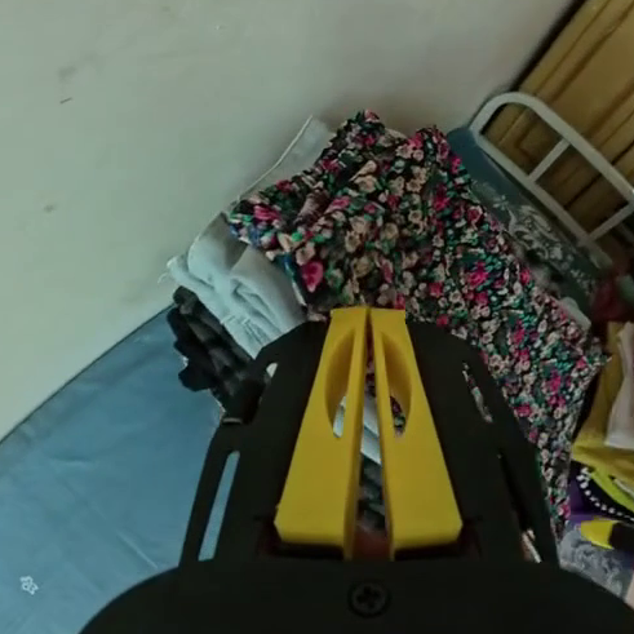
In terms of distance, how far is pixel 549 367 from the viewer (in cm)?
69.9

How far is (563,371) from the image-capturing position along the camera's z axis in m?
0.703

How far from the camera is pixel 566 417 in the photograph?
701mm

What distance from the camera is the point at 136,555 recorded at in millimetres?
835

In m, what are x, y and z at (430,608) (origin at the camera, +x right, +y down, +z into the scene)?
(0.016, 0.045, 0.043)

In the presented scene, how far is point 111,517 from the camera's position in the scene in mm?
861

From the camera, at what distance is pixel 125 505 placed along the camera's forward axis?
2.909 feet

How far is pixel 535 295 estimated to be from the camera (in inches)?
26.88

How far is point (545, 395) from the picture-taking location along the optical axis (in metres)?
0.701

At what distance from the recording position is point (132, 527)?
2.845ft

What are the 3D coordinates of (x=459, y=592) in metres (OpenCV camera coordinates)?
(0.021, 0.043, 0.044)

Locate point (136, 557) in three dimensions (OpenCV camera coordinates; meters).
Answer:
(-0.535, 0.663, 0.833)

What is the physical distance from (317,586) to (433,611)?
1.9 cm
